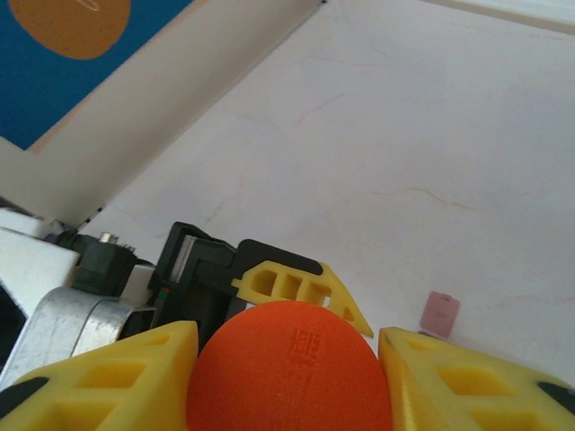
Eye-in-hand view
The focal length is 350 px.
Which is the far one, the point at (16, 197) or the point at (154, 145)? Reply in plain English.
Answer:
In terms of distance to the camera, between the point at (16, 197) and the point at (154, 145) the larger belongs to the point at (154, 145).
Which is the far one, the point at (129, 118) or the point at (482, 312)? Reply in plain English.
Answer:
In terms of distance to the camera, between the point at (129, 118) and the point at (482, 312) the larger belongs to the point at (129, 118).
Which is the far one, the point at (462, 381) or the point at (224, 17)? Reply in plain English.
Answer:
In terms of distance to the camera, between the point at (462, 381) and the point at (224, 17) the larger belongs to the point at (224, 17).
